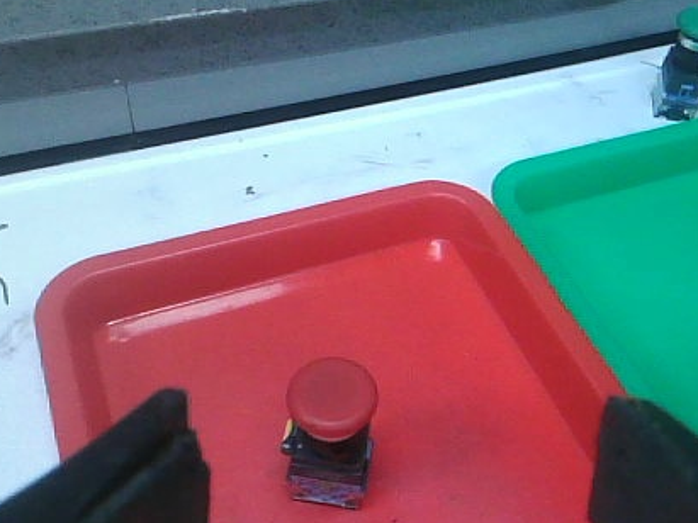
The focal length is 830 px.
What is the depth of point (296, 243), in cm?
48.3
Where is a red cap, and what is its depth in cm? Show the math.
Position in the image: (332, 396)
Endpoints: (302, 366), (362, 426)
Size in the image = sqrt((362 - 302)^2 + (426 - 366)^2) = 85 px
Real size ≈ 3.7 cm
Distance = focal length * real size / size in the image = 830 * 3.7 / 85 = 36.1 cm
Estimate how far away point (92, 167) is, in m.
0.542
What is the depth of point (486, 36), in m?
0.622
